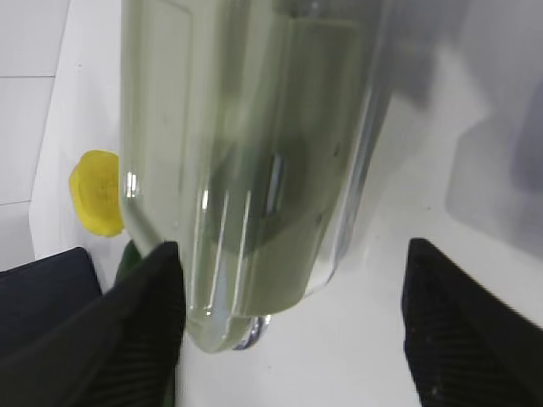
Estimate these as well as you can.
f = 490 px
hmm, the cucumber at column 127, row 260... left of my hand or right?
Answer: left
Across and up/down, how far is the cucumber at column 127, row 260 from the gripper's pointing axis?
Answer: 10.3 centimeters to the left; 11.2 centimeters down
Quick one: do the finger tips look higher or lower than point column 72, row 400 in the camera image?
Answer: higher
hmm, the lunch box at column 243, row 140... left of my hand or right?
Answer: left
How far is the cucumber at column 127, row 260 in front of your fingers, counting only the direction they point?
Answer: about 17.1 centimeters
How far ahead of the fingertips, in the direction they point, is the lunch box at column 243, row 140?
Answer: about 1.5 centimeters
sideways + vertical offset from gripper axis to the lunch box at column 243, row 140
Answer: 1.1 centimeters to the left; 3.0 centimeters up
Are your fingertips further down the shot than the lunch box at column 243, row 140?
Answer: yes
